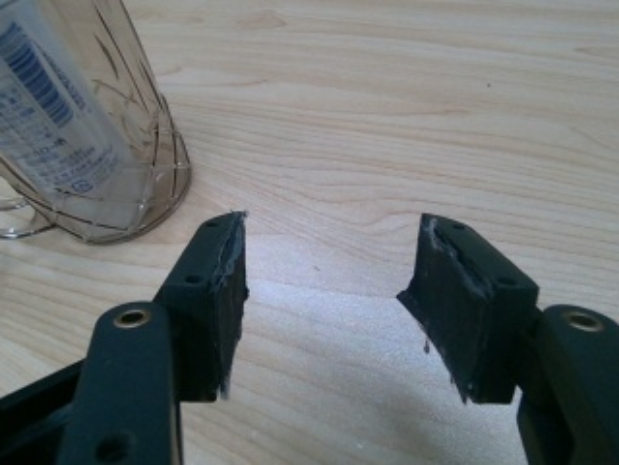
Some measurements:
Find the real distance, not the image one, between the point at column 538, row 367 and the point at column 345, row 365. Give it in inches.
It's about 3.1 in.
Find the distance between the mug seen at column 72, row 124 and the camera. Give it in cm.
Approximately 14.1 cm.
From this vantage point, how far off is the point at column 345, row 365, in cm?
14.1 cm.
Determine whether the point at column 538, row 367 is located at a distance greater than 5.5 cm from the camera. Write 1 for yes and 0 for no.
1
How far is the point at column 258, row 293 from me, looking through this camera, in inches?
It's roughly 6.4 in from the lens.
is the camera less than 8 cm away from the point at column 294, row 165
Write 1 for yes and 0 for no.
0
